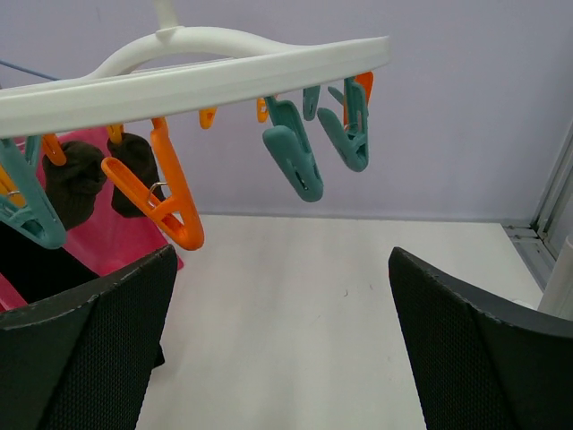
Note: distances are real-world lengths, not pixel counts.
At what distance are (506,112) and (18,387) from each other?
0.69m

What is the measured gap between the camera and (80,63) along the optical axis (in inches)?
24.58

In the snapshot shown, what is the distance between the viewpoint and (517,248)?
24.31 inches

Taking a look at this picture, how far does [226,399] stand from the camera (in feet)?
1.35

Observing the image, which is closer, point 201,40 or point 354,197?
point 201,40

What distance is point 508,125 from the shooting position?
0.59 meters

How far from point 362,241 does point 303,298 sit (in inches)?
6.77

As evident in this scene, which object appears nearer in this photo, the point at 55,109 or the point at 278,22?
the point at 55,109

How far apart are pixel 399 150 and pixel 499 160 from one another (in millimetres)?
178

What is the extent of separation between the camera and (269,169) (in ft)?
2.27

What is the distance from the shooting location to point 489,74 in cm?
55.2

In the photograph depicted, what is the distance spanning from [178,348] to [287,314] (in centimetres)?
15.7

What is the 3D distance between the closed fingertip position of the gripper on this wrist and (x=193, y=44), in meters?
0.20

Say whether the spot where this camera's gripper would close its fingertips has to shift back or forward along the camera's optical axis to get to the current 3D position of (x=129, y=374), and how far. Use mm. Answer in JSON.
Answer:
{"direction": "back", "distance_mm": 43}

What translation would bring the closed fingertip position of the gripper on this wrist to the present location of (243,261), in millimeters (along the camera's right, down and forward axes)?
(-76, 63, 465)

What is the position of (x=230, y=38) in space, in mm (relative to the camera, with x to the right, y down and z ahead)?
(-42, -127, 252)

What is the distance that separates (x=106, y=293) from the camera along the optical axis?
0.09 meters

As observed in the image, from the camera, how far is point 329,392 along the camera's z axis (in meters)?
0.41

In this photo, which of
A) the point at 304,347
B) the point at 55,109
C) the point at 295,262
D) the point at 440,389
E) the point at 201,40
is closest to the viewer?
the point at 440,389

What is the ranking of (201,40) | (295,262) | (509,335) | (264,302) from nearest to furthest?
(509,335) → (201,40) → (264,302) → (295,262)

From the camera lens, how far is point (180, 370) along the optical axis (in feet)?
1.47

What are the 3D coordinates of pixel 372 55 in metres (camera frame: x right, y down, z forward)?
(0.048, -0.090, 0.197)

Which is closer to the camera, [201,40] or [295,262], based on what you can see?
[201,40]

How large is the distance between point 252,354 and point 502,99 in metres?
0.56

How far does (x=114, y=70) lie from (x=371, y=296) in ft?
1.43

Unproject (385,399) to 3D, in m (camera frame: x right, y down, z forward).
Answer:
(0.112, 0.213, 0.401)

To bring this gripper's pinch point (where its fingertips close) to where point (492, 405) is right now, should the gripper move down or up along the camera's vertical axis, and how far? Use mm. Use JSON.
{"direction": "down", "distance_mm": 24}
